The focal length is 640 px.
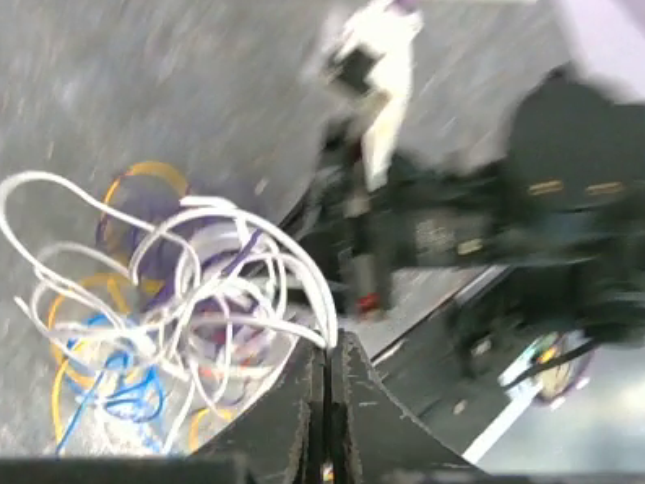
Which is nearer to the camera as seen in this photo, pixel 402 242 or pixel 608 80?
pixel 402 242

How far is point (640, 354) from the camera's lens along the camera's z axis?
0.70m

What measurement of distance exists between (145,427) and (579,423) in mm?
439

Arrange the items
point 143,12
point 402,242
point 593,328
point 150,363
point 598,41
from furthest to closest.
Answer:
1. point 598,41
2. point 593,328
3. point 143,12
4. point 150,363
5. point 402,242

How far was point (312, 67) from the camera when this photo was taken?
48.1 centimetres

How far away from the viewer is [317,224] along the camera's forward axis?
0.33 metres

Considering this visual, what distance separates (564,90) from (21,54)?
28.6cm

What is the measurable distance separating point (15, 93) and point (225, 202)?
0.13 meters

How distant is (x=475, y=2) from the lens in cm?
61.5

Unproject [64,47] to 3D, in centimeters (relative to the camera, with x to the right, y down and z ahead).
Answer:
(-14.8, -11.1, 37.3)

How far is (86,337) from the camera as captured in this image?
1.141 ft

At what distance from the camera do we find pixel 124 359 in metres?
0.36

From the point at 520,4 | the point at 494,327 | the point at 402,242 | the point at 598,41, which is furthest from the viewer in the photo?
the point at 598,41

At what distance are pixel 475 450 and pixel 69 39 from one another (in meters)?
0.42

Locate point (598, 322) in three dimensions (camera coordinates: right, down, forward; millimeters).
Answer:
(214, 63, 485)

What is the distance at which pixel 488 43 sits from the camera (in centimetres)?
61.7

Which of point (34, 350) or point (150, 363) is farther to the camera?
point (150, 363)

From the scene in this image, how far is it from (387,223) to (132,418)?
185 millimetres

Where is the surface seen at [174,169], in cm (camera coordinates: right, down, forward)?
(-9.2, -4.5, 40.2)

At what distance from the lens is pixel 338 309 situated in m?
0.36

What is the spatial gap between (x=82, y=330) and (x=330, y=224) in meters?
0.15

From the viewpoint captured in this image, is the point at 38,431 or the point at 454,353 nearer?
the point at 38,431

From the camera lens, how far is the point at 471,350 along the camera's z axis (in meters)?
0.52
